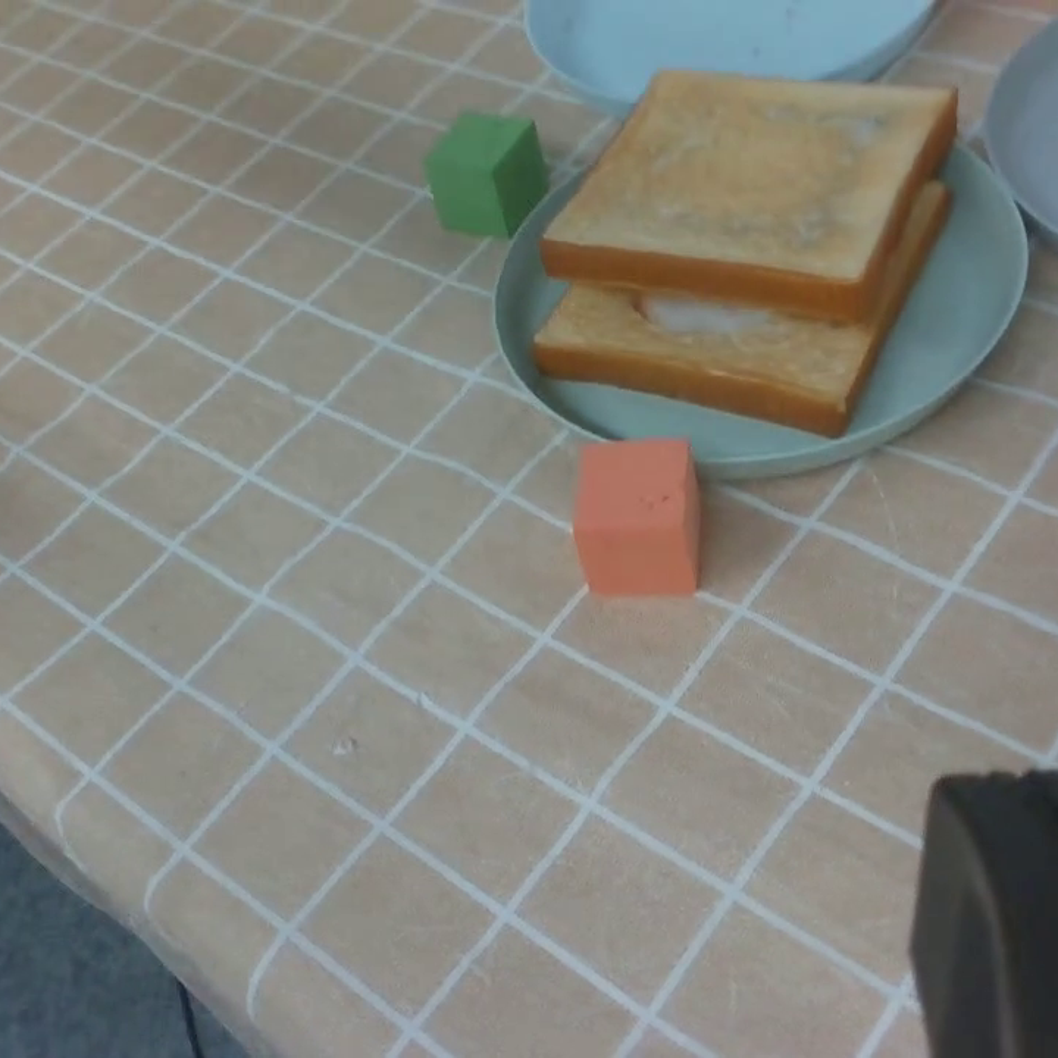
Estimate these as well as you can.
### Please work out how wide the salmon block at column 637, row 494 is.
0.038m

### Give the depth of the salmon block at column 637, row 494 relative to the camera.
0.410m

